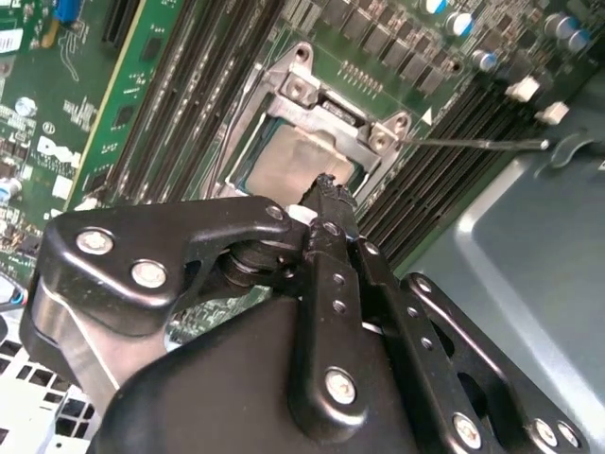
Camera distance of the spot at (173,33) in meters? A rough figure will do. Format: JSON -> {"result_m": 0.15}
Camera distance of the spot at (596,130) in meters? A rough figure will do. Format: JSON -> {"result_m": 0.16}
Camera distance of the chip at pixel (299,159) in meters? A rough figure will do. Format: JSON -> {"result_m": 0.18}
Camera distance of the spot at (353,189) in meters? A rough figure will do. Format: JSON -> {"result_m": 0.19}
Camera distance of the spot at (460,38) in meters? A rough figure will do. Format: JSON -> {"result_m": 0.16}
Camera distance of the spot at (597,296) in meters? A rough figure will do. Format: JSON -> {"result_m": 0.13}
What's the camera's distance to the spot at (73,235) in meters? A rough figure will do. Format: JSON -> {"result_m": 0.07}
